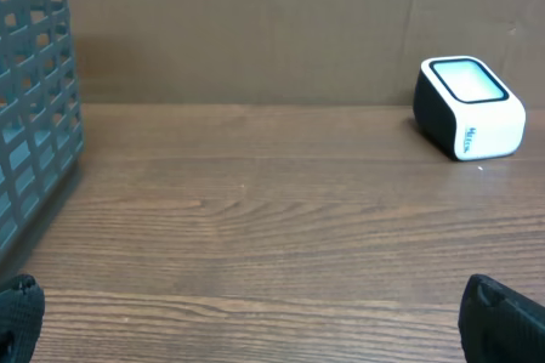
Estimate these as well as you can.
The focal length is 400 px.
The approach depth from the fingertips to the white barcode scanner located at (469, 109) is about 35 cm.
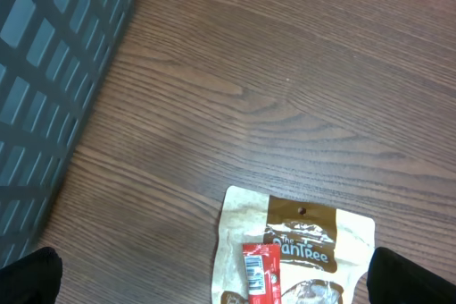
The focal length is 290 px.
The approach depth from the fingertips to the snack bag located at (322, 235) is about 15 cm.
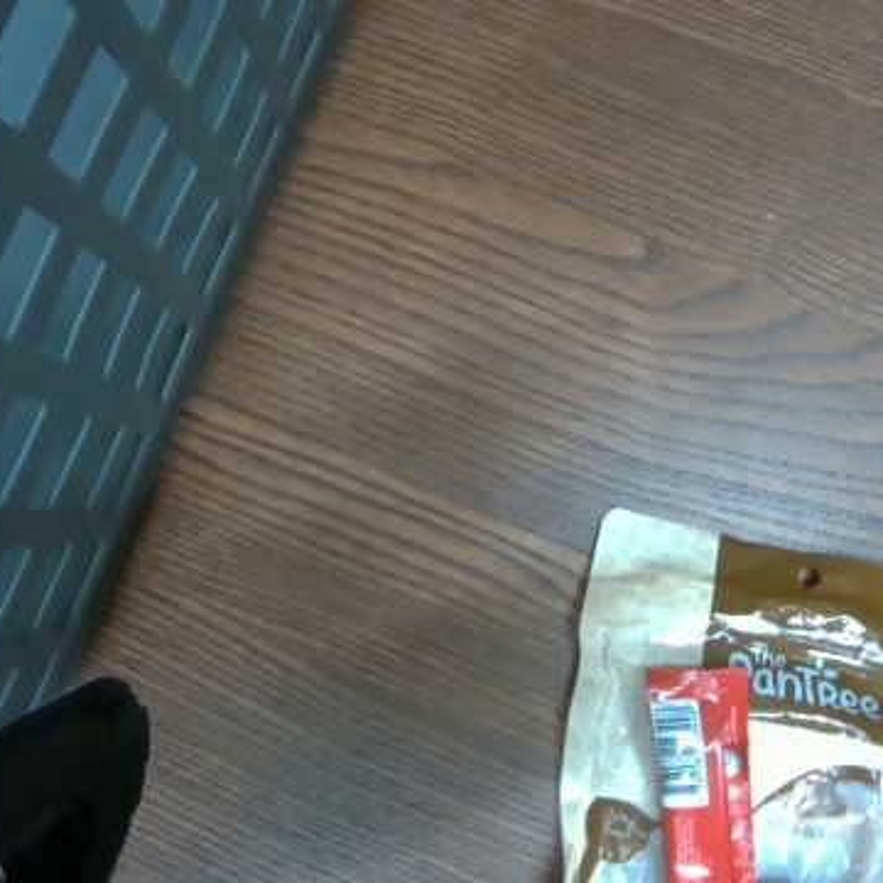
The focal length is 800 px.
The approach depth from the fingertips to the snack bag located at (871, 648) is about 15 cm.
